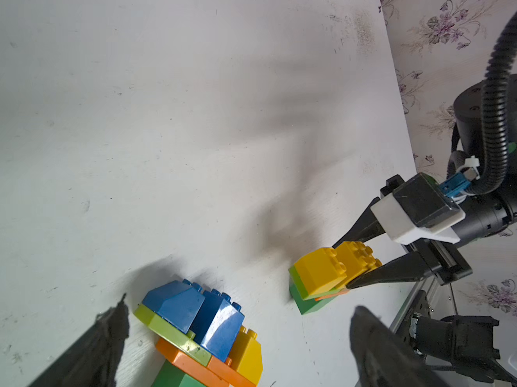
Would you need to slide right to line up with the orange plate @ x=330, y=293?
yes

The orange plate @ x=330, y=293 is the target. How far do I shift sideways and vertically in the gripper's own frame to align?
Right 4.0 inches, then down 6.1 inches.

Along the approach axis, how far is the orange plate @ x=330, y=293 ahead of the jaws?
5.6 inches.

